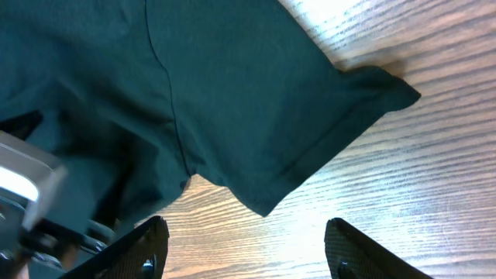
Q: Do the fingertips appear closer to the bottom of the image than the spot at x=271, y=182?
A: Yes.
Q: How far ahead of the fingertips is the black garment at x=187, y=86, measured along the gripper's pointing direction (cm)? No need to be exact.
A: About 13 cm along the axis.
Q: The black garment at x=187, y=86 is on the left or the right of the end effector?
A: Looks like left.
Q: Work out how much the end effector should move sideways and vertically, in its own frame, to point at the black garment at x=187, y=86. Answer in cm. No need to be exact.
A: It's 5 cm left and 3 cm up.
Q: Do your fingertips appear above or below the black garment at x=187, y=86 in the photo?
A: In the photo, the fingertips are below the black garment at x=187, y=86.
